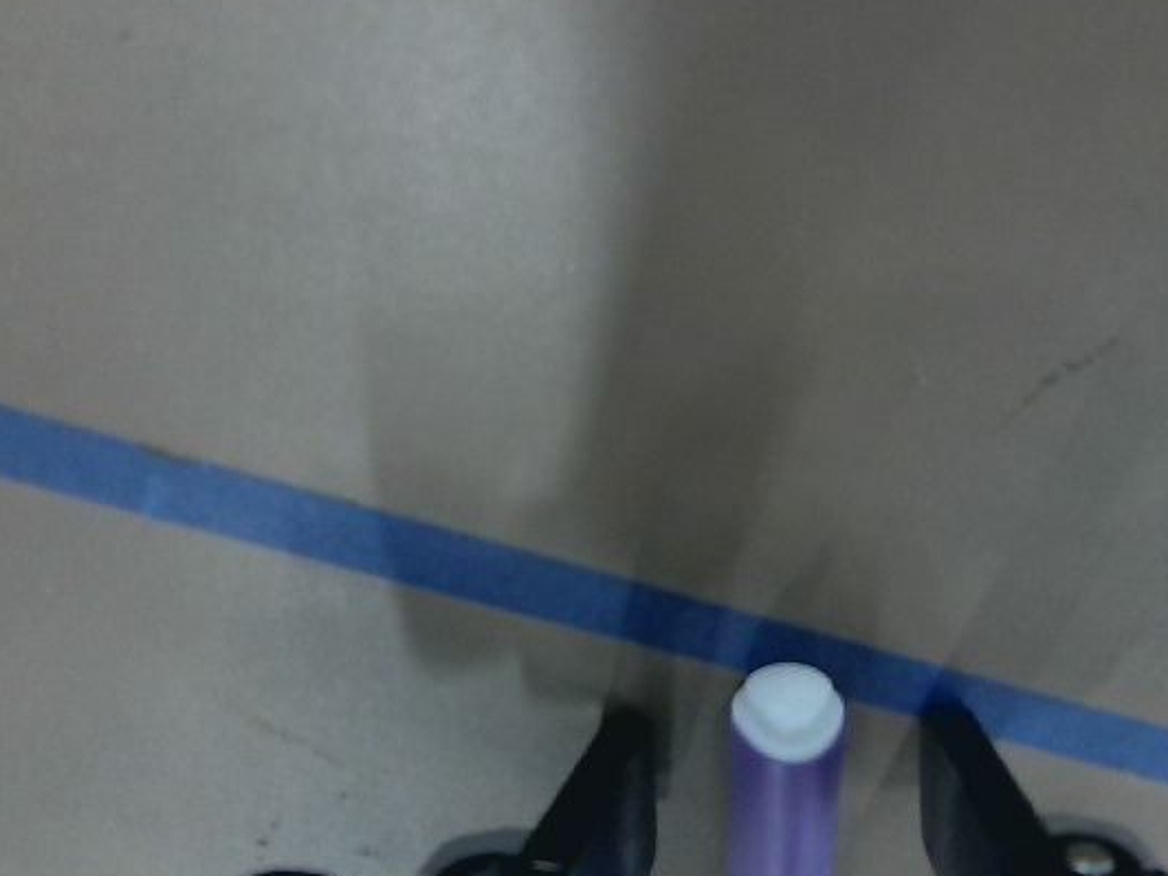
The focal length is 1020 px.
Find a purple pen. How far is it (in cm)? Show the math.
Position in the image: (788, 707)
Opposite edges: (734, 794), (837, 795)
Size in pixels = √((837 − 734)² + (795 − 794)²) = 103 px
True size ≈ 1.4 cm
Depth = focal length × true size ÷ size in pixels = 1020 × 1.4 ÷ 103 = 13.9 cm
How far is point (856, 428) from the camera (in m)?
0.129
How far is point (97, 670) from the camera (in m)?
0.136
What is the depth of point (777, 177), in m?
0.115
